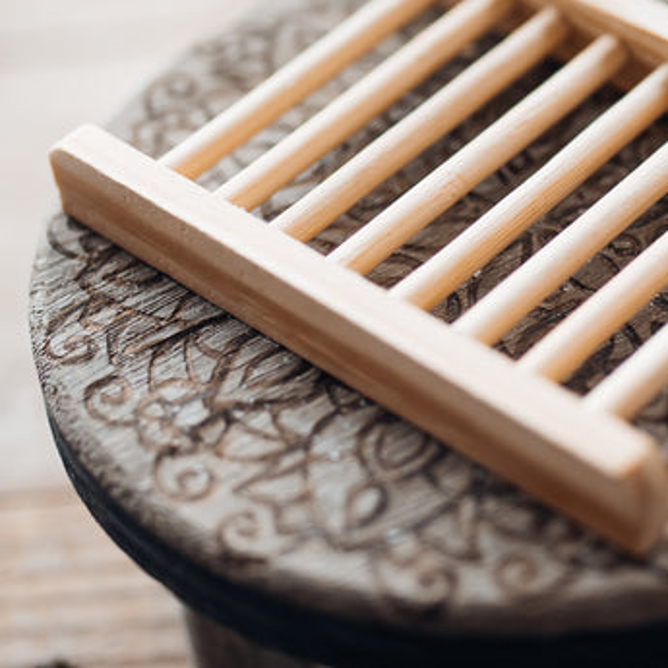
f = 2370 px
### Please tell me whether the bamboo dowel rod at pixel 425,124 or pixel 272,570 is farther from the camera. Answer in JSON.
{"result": "bamboo dowel rod at pixel 425,124"}

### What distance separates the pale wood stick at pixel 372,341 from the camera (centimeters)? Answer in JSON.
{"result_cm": 32.9}

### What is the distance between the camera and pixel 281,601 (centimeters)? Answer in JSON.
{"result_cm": 31.8}

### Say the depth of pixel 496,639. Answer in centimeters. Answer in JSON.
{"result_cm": 31.3}

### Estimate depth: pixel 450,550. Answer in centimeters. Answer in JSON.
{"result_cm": 31.8}

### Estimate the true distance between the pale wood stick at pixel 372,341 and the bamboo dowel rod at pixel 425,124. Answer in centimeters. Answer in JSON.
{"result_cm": 5.2}

